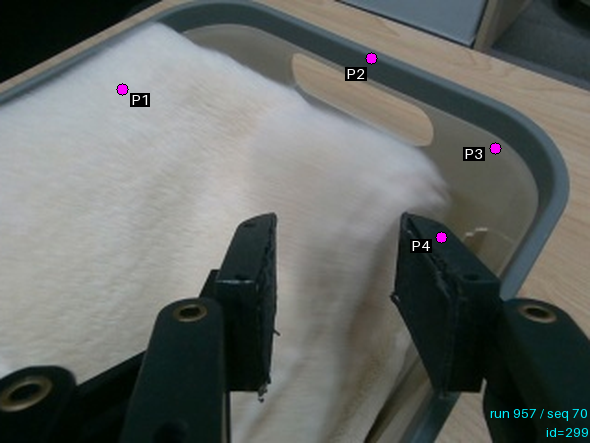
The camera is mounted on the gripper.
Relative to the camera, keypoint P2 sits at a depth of 17 centimeters.
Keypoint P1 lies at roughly 19 centimeters from the camera.
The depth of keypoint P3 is 15 centimeters.
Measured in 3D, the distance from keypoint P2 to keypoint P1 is 11 centimeters.
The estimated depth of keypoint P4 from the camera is 9 centimeters.
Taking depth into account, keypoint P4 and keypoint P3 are 8 centimeters apart.
